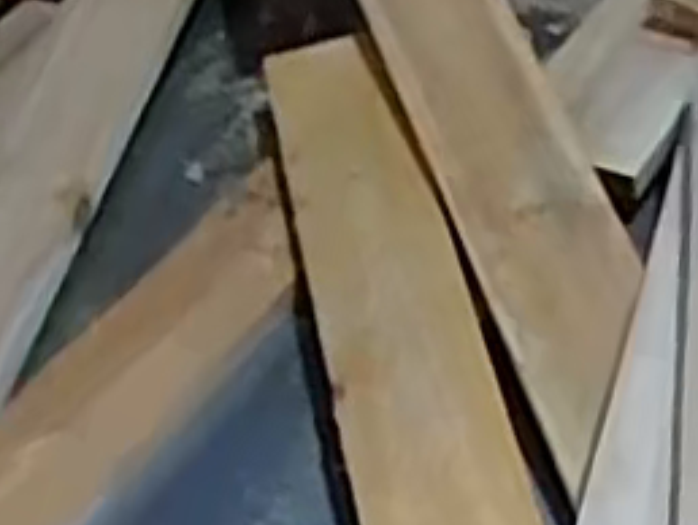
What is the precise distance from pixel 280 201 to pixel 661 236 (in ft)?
0.786

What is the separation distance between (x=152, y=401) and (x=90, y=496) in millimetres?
72

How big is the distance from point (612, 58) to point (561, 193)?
0.559 feet

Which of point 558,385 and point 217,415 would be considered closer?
point 558,385

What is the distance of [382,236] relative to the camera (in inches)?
34.42

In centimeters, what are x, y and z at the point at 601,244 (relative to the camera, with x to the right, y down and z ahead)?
(13.5, -1.0, 82.6)

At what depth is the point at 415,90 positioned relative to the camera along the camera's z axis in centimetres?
90.8

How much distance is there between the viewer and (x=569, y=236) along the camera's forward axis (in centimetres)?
82.3

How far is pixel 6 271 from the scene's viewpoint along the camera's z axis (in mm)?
948

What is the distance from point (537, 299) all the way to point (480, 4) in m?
0.244

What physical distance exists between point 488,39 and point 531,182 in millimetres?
116

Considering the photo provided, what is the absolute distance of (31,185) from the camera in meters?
0.979

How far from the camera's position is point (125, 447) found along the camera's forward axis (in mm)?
821

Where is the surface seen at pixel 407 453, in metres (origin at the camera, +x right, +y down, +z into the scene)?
(0.028, 0.092, 0.753)

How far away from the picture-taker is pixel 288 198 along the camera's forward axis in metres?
0.926

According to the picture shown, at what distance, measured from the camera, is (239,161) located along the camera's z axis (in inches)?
40.61

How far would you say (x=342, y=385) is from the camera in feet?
2.621

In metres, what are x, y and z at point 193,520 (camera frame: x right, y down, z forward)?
(-0.077, 0.130, 0.796)

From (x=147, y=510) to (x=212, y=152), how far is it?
307mm
